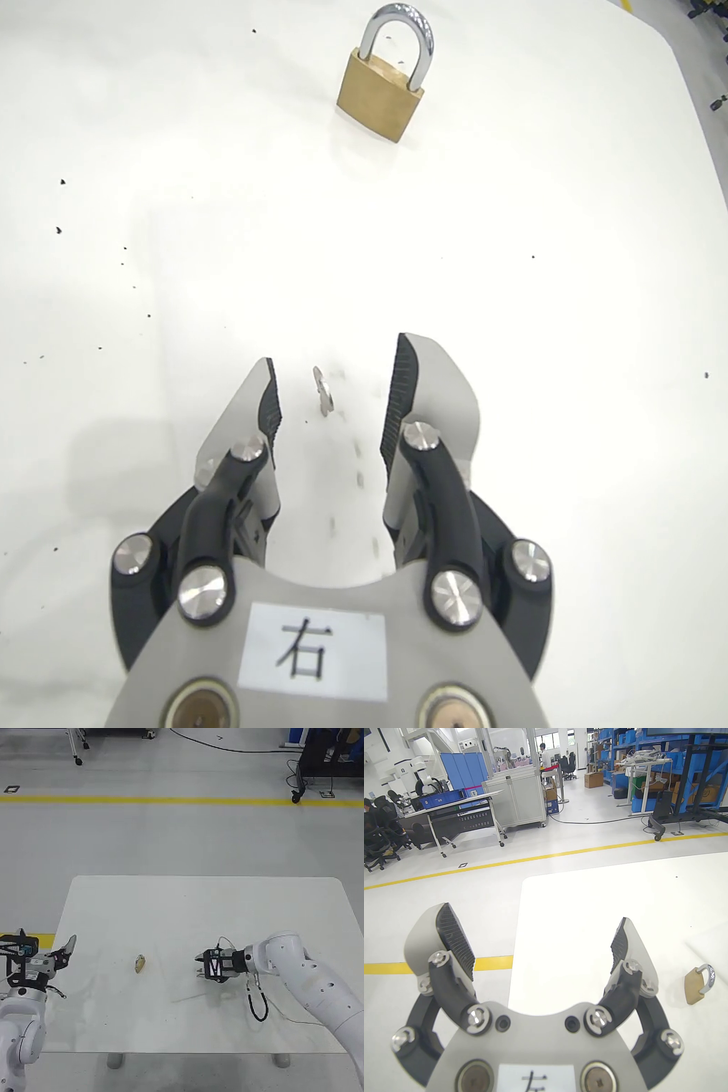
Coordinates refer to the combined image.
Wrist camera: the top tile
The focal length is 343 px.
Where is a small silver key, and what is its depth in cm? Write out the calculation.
Pixel: (325, 390)
Opposite edges: (318, 367), (329, 413)
Span in the image = sqrt((329 - 318)^2 + (413 - 367)^2) = 47 px
True span: about 2.3 cm
Depth = focal length * true span / span in the image = 343 * 2.3 / 47 = 16.8 cm
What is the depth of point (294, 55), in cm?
20.6
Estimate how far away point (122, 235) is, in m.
0.159
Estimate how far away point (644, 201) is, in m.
0.251
